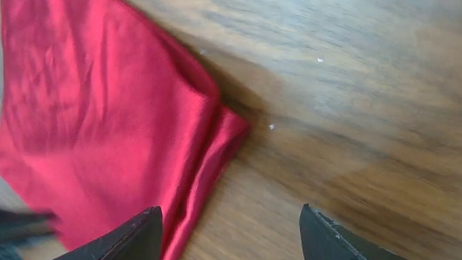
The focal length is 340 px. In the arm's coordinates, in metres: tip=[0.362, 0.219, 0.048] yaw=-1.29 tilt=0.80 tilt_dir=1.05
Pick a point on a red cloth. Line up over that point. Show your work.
Red cloth: at (117, 127)
Spot straight below the gripper: (270, 189)
Offset right in the image ≈ -0.120 m
Offset up in the image ≈ 0.017 m
Image right, in the arm's axes = (cos(yaw), sin(yaw)) = (cos(-1.29), sin(-1.29)) = (0.277, -0.961)
Image up, in the arm's axes = (-sin(yaw), cos(yaw)) = (0.961, 0.277)
Move = offset right * image right + offset up * image up = -0.120 * (0.277, -0.961) + 0.017 * (0.961, 0.277) = (-0.017, 0.120) m
Target = tip + move = (0.362, 0.219) + (-0.017, 0.120) = (0.345, 0.339) m
Length of the move = sqrt((-0.017)^2 + 0.120^2) = 0.121 m
Lined up already (within 0.02 m)? 0.121 >= 0.02, so no
